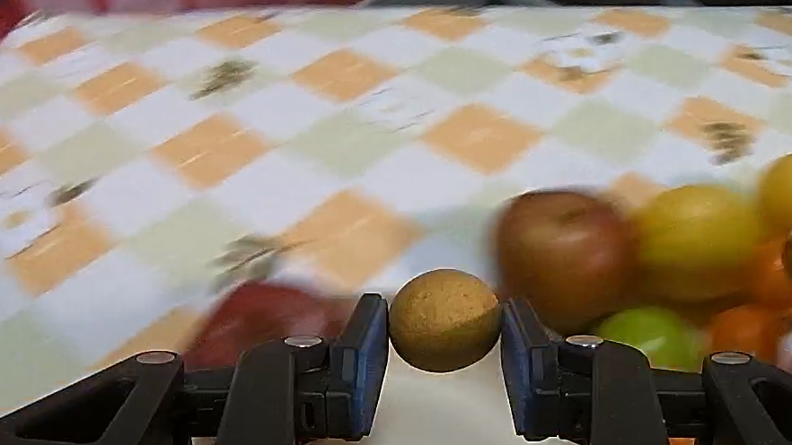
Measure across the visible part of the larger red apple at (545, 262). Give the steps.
True span ≈ 5.7 cm
Opposite edges: (497, 262), (635, 262)
Span in pixels = 635 − 497 = 138 px
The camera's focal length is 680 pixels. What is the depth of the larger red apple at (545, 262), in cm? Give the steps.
Distance = focal length × true span ÷ span in pixels = 680 × 5.7 ÷ 138 = 28.1 cm
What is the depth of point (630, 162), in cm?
39.1
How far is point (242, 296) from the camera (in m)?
0.223
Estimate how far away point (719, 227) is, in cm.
28.3
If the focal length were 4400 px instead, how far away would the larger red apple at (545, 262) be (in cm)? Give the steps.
Distance = focal length × true span ÷ span in pixels = 4400 × 5.7 ÷ 138 = 181.7 cm
